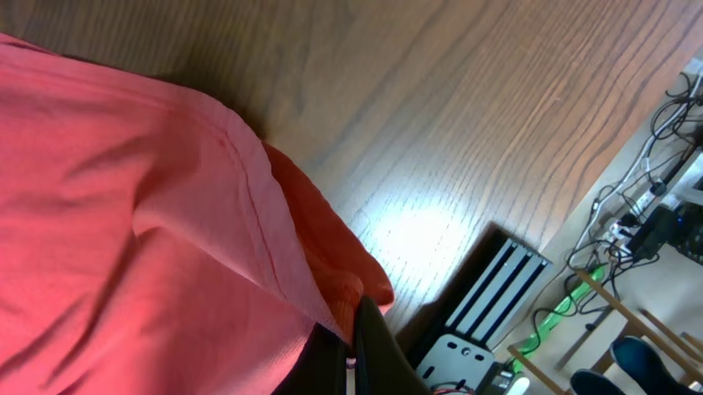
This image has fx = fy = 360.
* **the point at x=113, y=101 depth:** 25.0 cm.
* **the point at x=113, y=101 → the point at x=334, y=151 length:** 16.2 cm.
* **dist the point at x=698, y=162 to the point at x=699, y=248:** 32.0 cm.
* **direct distance the point at x=522, y=96–the point at x=545, y=205:** 10.7 cm.
* **nearer of the point at x=699, y=248 and the point at x=545, y=205:** The point at x=545, y=205.
* **the point at x=522, y=96 camera distance:** 29.6 cm.
